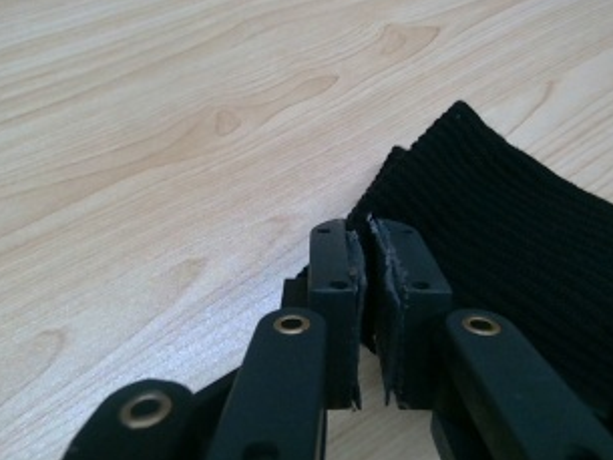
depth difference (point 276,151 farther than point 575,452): 137 mm.
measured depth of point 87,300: 152 mm.
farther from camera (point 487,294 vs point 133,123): Point 133,123.
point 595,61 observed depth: 213 mm.
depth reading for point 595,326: 121 mm.
